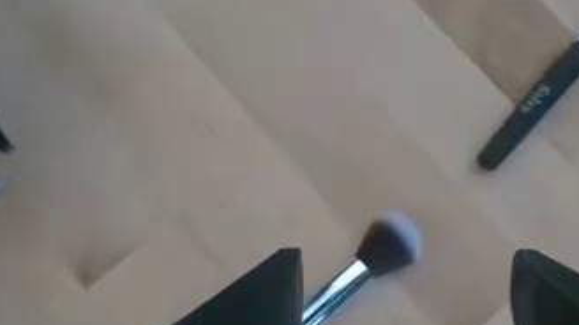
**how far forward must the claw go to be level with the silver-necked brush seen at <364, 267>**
Approximately 11.3cm.

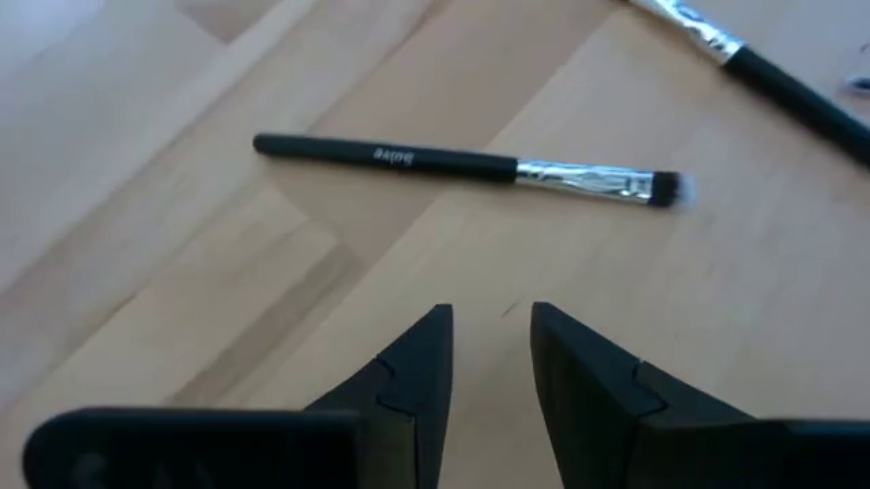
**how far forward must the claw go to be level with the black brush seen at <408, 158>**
Approximately 3.8cm.

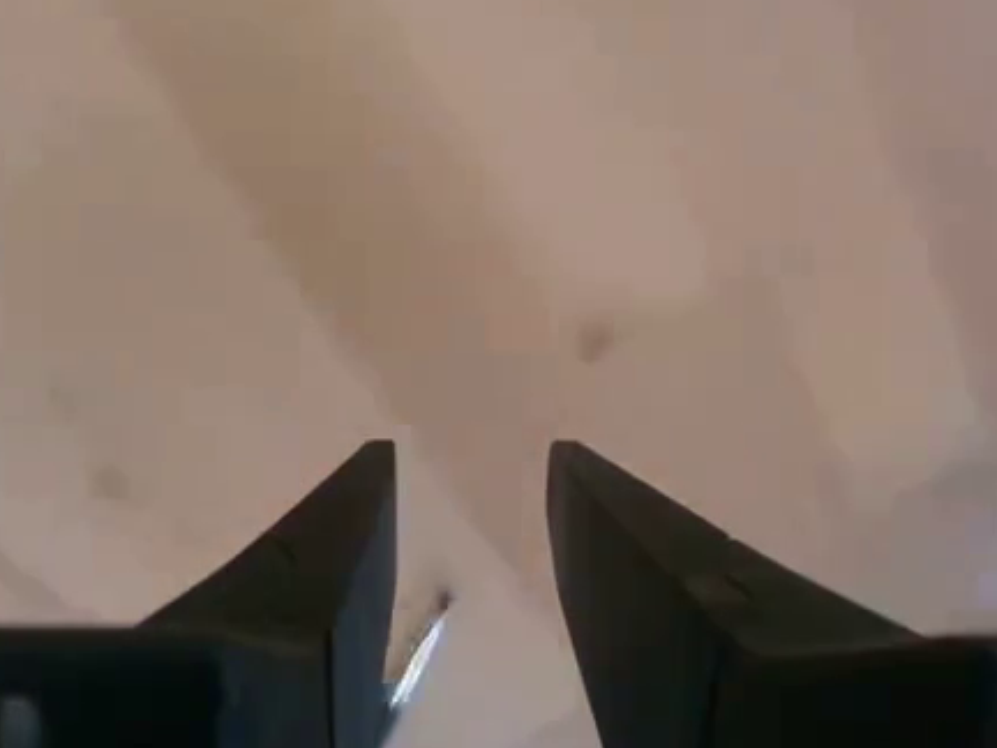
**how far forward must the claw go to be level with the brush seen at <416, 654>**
Approximately 7.0cm.

